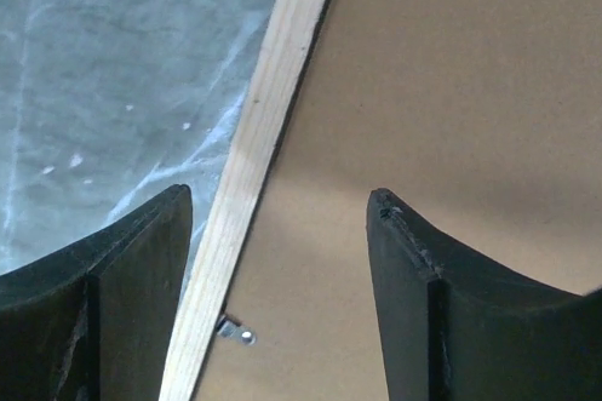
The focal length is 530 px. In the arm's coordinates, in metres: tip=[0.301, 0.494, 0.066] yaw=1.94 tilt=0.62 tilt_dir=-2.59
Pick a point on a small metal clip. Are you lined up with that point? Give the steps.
Small metal clip: at (230, 330)
Where the gripper would land, going straight down: (298, 154)
Offset right in the picture ≈ -0.028 m
Offset up in the picture ≈ -0.076 m
Picture right, in the arm's axes = (cos(yaw), sin(yaw)) = (cos(1.94), sin(1.94)) = (-0.361, 0.933)
Picture up, in the arm's axes = (-sin(yaw), cos(yaw)) = (-0.933, -0.361)
Move = offset right * picture right + offset up * picture up = -0.028 * (-0.361, 0.933) + (-0.076) * (-0.933, -0.361) = (0.081, 0.001) m
Target = tip + move = (0.301, 0.494) + (0.081, 0.001) = (0.382, 0.495) m
Length of the move = sqrt(0.081^2 + 0.001^2) = 0.081 m
Lined up (within 0.02 m)? 0.081 >= 0.02, so no
